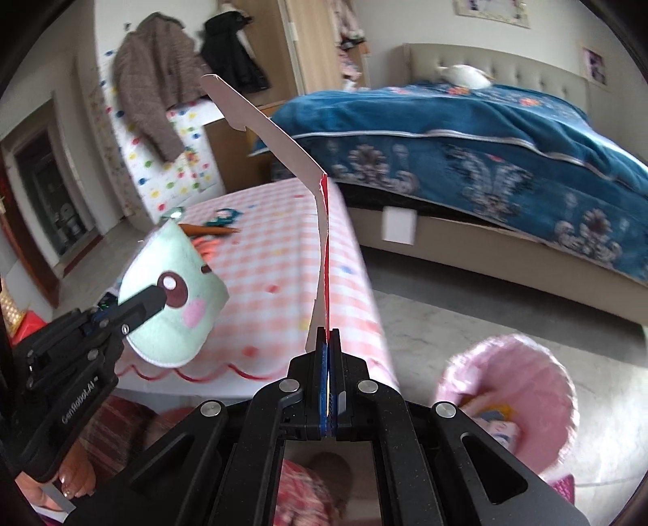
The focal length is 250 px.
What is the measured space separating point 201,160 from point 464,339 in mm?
1798

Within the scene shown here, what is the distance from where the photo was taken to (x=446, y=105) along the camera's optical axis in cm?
38.6

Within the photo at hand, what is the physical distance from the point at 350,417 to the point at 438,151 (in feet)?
1.733

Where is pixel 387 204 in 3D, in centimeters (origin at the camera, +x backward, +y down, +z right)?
(-61.9, -18.5, 15.6)

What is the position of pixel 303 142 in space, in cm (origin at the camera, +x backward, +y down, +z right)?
(-55.3, -32.9, -6.0)

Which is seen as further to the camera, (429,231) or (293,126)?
(429,231)

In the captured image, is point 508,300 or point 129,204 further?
point 129,204

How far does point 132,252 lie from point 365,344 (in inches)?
74.96

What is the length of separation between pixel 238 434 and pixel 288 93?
1.779m

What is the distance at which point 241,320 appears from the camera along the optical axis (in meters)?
0.248

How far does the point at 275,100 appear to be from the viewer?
138.5 cm

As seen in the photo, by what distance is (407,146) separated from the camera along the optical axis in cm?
46.5

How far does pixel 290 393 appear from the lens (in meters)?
0.074

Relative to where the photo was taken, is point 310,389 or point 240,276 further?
point 240,276

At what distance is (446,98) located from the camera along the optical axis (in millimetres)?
389

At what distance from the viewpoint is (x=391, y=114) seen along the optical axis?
1.431 feet

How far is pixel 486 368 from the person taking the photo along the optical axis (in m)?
0.358

